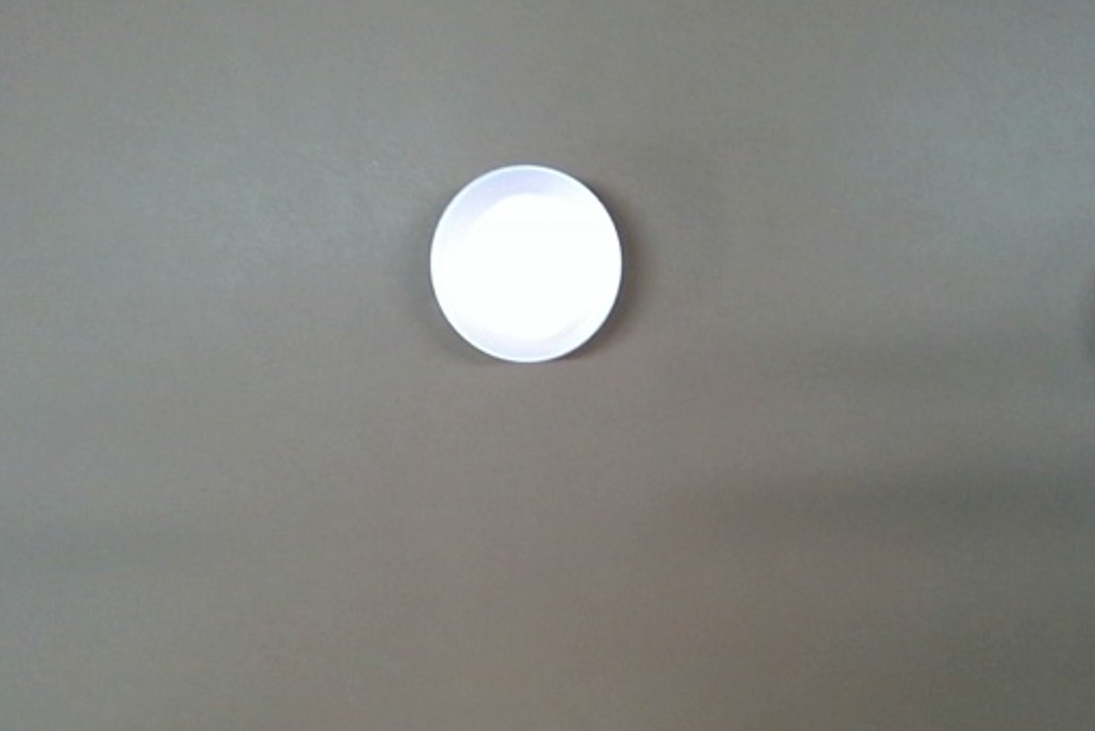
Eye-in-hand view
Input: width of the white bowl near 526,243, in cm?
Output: 12.1 centimeters.
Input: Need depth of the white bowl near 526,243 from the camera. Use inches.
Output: 21.5 inches.
